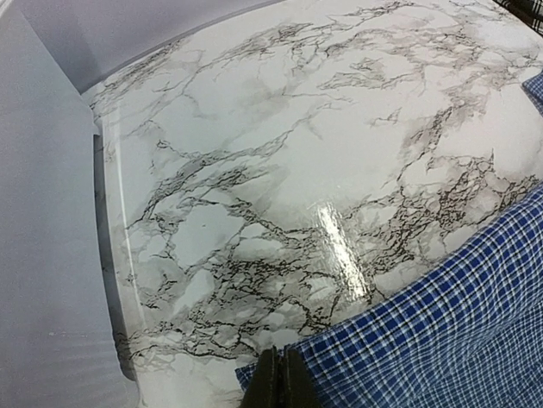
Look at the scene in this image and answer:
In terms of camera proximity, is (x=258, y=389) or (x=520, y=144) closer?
(x=258, y=389)

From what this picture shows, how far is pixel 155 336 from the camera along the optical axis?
0.189 m

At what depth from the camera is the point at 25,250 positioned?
117 millimetres

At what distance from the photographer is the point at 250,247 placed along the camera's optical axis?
0.201m

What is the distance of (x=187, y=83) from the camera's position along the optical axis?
0.881ft

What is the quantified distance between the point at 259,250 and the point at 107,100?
0.251 meters

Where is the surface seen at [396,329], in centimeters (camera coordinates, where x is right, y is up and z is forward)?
(5.1, -5.2, 10.5)

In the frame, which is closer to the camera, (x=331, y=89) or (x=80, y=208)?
(x=80, y=208)

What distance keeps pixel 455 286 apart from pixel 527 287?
0.159ft

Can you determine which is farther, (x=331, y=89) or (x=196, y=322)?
(x=331, y=89)

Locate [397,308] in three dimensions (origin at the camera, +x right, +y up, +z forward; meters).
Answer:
(0.054, -0.044, 0.110)

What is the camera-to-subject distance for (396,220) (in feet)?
0.627

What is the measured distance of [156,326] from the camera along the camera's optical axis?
19.1cm

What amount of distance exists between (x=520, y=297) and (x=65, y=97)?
1.148 ft

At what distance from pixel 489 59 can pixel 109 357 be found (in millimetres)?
440

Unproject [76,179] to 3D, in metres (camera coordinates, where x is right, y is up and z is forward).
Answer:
(-0.152, 0.019, 0.192)

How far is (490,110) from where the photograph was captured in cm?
20.8

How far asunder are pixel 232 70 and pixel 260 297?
0.210 metres

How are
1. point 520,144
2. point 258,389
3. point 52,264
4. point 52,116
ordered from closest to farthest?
1. point 258,389
2. point 52,264
3. point 52,116
4. point 520,144

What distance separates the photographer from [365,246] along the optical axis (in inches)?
7.44

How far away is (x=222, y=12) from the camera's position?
31.0cm

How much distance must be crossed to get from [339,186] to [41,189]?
0.205 meters

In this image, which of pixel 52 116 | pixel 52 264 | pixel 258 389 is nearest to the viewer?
pixel 258 389
